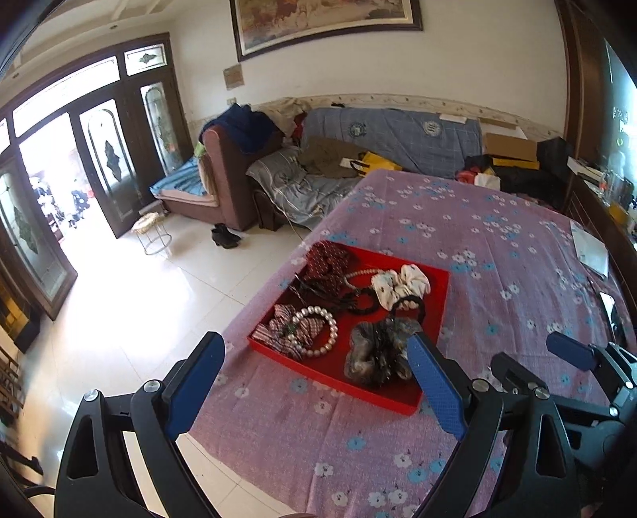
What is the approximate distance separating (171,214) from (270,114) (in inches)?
72.54

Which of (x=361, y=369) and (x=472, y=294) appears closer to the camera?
(x=361, y=369)

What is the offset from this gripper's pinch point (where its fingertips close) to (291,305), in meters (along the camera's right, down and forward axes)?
(-0.038, 0.023, 0.227)

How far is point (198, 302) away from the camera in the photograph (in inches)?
59.43

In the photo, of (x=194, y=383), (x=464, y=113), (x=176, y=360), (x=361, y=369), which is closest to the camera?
(x=194, y=383)

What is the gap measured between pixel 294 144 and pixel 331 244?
1.89m

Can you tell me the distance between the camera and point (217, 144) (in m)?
1.49

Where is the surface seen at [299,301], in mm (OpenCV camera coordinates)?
(-28, 58, 398)

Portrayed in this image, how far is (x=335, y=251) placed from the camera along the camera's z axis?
1.368ft

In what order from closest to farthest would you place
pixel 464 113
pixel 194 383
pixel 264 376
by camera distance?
pixel 194 383, pixel 264 376, pixel 464 113

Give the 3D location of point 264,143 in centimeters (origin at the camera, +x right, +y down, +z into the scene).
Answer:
(-41.7, -98.2, 175.5)

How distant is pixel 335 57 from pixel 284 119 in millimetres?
759

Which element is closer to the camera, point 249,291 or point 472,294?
point 472,294

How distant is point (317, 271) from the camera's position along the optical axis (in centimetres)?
39.2

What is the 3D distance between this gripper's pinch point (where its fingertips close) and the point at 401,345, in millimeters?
175

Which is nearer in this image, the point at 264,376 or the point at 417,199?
the point at 264,376

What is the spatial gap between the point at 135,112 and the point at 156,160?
0.83 meters

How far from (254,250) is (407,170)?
4.212 feet

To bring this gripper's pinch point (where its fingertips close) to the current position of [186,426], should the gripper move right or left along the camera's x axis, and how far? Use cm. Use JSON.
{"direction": "left", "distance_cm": 4.7}

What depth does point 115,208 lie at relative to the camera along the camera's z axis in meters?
2.39

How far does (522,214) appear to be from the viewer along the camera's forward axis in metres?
0.53

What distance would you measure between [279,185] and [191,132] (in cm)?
254.7

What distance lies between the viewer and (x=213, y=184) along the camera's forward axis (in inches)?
69.90

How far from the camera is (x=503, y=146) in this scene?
959 mm

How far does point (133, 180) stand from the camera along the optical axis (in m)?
2.51

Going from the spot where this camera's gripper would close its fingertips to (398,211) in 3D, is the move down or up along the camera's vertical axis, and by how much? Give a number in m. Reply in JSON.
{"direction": "up", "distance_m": 0.173}

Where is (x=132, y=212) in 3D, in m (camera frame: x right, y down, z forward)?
(-2.572, -0.741, 2.649)
